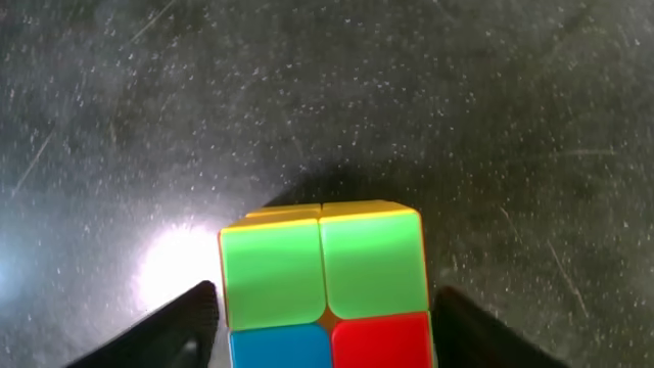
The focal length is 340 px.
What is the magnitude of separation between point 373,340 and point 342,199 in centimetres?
6.0

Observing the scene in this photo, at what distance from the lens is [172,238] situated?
0.129 meters

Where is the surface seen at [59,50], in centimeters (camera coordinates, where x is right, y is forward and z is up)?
(-10.1, 12.6, 5.2)

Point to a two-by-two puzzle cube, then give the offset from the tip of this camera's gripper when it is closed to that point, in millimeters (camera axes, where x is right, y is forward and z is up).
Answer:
(322, 271), offset (-1, -21, 11)

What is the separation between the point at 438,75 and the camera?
129 millimetres

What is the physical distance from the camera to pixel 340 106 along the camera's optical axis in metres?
0.129

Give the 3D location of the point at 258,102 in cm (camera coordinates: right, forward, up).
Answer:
(-2.6, 12.8, 3.2)

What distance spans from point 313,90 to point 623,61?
4.77 inches

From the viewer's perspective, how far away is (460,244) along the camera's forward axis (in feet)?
0.424

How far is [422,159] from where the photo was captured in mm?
129

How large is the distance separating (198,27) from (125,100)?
4.0 cm

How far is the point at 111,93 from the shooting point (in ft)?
0.417

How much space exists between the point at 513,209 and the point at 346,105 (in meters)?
0.076

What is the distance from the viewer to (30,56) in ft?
0.416

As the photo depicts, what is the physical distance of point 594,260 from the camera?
0.129 metres
